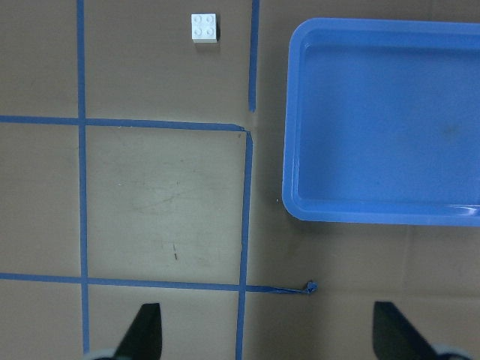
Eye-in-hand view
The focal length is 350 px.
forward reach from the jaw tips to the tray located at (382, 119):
34.7 cm
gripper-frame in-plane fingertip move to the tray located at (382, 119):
right by 18.3 cm; up by 10.6 cm
